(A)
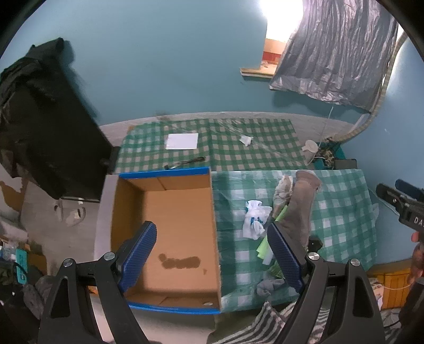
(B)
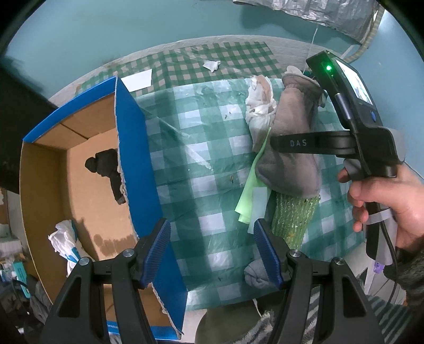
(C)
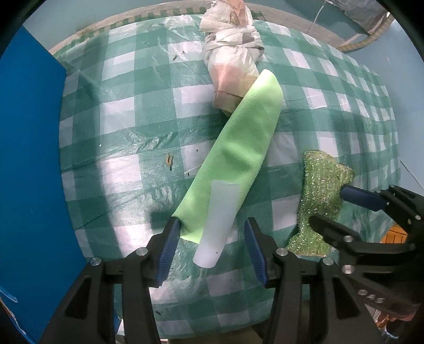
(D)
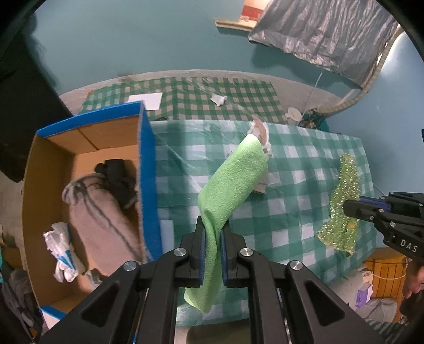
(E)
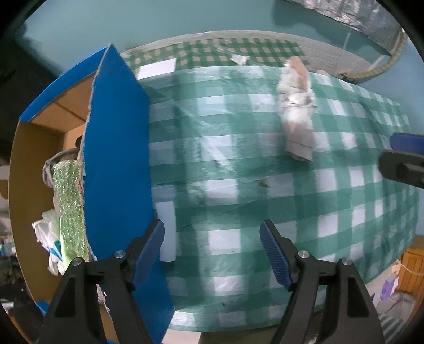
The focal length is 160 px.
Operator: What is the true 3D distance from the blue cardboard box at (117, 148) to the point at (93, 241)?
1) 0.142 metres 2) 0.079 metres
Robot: 2
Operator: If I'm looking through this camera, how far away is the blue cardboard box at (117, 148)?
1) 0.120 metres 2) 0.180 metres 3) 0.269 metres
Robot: 1
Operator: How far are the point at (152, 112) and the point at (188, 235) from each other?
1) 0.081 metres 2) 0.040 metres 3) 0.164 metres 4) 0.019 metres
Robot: 3
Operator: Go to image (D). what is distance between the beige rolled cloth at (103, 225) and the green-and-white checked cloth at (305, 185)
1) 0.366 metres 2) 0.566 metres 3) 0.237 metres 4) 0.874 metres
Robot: 1
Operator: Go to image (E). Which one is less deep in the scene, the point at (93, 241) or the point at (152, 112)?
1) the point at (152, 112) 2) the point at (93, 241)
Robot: 2
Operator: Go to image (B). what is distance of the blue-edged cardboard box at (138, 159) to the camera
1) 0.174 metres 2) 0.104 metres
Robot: 1
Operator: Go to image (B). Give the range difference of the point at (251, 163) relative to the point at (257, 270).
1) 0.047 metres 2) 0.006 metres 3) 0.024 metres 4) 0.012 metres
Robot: 1
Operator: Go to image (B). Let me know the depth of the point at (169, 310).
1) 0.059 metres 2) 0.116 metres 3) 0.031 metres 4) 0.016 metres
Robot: 2
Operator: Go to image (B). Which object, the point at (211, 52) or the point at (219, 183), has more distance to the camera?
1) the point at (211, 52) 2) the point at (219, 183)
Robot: 1
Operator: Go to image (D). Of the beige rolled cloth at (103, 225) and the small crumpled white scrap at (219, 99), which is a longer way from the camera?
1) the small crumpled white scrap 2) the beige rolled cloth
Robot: 1
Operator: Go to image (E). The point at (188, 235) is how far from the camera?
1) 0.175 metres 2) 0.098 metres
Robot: 1
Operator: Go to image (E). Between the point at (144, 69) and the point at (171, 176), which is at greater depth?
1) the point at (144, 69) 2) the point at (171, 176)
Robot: 1
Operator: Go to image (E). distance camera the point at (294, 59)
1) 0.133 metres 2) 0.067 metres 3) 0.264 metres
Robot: 1
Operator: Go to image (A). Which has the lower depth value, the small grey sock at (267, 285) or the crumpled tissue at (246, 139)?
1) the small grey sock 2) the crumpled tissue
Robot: 1
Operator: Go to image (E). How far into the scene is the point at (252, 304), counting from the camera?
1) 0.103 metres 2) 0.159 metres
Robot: 2
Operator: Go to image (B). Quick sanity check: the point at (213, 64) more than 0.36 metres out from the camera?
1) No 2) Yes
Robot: 2
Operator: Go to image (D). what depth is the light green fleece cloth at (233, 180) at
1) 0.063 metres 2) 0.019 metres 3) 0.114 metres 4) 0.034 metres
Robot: 3
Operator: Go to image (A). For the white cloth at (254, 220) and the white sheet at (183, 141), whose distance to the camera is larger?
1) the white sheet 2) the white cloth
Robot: 1
